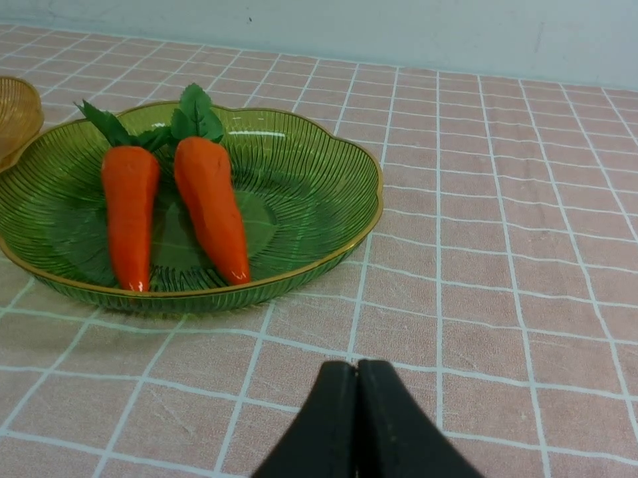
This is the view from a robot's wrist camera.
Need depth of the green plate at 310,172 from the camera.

I'd estimate 0.461 m.

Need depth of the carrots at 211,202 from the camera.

I'd estimate 0.391 m.

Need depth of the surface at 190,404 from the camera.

I'd estimate 0.294 m.

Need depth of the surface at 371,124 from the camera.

I'd estimate 0.578 m.

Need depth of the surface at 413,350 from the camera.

I'd estimate 0.331 m.

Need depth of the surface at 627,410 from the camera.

I'd estimate 0.303 m.

